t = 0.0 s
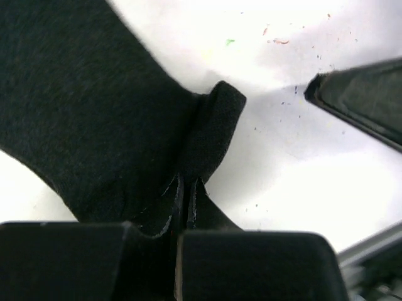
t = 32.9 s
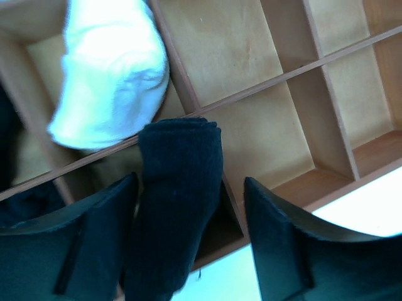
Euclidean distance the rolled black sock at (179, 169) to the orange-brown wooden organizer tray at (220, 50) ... 11 centimetres
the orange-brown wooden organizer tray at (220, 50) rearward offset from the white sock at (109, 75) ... 5 centimetres
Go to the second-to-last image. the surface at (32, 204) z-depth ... 13 centimetres
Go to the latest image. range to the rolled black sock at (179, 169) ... 12 centimetres
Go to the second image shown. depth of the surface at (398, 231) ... 24 centimetres
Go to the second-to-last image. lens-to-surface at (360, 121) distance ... 10 centimetres
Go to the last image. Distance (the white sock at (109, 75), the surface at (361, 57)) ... 20 centimetres
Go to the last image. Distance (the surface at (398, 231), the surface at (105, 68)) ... 29 centimetres
